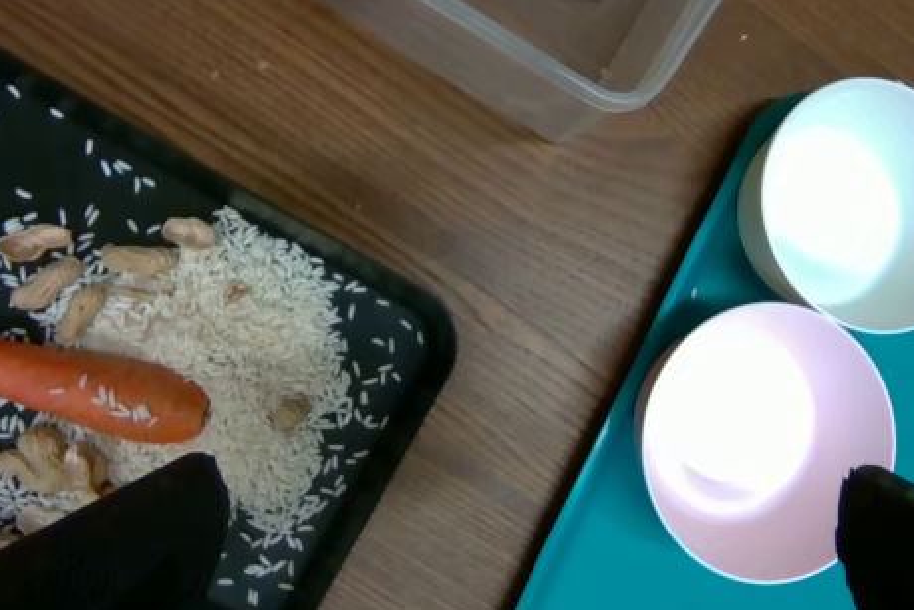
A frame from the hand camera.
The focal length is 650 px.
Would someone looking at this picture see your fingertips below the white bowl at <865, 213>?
Yes.

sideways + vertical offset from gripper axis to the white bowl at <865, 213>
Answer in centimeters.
In the gripper frame, pointing the fingers straight at the white bowl at <865, 213> calls for a shift of 17.8 centimeters to the right and 5.7 centimeters down.

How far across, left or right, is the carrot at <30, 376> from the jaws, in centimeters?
19.8 centimeters to the left.

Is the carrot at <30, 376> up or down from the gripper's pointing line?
In the gripper's own frame, the vertical direction toward the carrot at <30, 376> is down.

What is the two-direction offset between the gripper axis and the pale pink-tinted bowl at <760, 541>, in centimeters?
You'd move 10.6 centimeters to the right and 17.8 centimeters down.

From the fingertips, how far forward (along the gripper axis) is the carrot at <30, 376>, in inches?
Around 5.3 inches forward.

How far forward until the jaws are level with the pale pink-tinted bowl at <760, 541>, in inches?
Estimated 5.6 inches.

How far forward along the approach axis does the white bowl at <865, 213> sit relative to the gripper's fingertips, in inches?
Estimated 10.0 inches.

